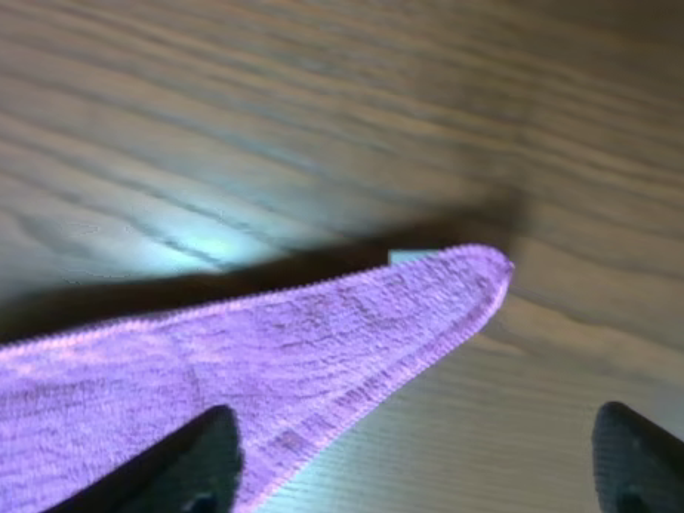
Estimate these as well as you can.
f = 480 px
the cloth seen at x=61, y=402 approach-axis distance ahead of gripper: 83 mm
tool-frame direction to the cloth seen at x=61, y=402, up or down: down
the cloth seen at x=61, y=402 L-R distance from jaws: left 145 mm
